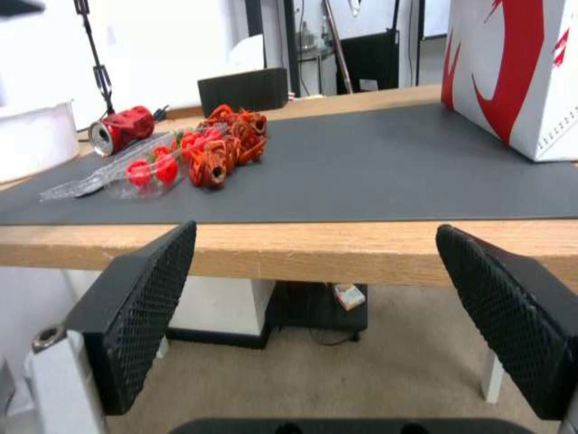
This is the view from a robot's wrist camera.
| point (127, 187) → the crushed red can @ (120, 128) length | 28 centimeters |
| point (350, 325) → the takeout bag @ (512, 66) length | 102 centimeters |
| point (305, 146) → point (351, 357) length | 91 centimeters |
| point (403, 65) → point (501, 340) length | 265 centimeters |
| more distant: the takeout bag @ (512, 66) or the crushed red can @ (120, 128) | the crushed red can |
